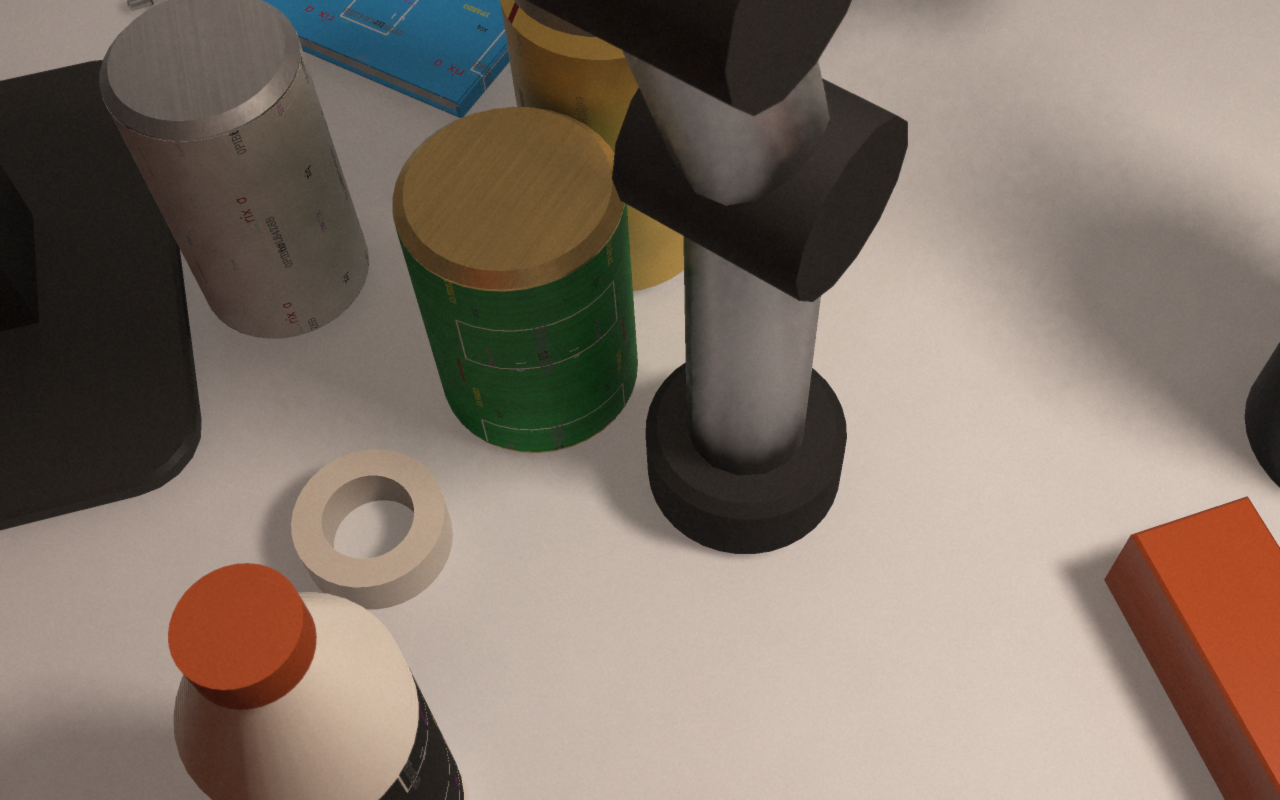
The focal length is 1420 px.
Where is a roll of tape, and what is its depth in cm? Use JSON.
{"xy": [356, 490], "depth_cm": 50.4}
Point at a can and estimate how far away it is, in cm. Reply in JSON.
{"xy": [522, 275], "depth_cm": 42.9}
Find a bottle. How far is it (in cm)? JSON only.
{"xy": [298, 697], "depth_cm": 32.6}
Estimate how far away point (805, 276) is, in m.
0.354
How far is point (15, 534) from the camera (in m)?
0.512
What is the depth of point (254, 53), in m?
0.463
